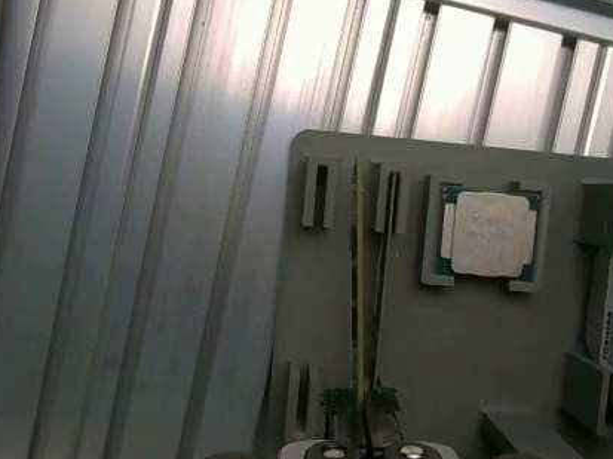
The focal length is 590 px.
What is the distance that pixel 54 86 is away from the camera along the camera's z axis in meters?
0.31

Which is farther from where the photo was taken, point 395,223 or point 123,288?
point 123,288

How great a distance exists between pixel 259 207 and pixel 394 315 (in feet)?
0.30

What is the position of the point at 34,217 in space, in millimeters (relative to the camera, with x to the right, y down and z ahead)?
(-143, -6, 311)

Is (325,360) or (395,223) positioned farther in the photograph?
(325,360)

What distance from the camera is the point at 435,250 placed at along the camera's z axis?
11.90 inches

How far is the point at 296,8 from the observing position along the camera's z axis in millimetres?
310

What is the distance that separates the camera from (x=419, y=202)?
308 mm

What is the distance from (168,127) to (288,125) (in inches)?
2.51

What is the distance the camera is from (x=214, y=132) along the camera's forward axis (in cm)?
31.2

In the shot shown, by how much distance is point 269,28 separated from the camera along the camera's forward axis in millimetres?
312

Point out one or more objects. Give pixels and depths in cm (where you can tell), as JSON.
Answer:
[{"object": "grey holder", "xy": [444, 358], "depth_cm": 31.6}, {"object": "ram", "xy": [361, 285]}]

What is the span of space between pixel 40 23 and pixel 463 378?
0.963 feet

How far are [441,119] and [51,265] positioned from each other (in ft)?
0.73

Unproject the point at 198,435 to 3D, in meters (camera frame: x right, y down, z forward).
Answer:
(-0.059, 0.112, 0.320)

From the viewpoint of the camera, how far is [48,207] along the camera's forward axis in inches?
12.25

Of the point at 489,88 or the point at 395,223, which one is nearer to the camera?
the point at 395,223

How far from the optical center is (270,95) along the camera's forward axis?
31.3 cm
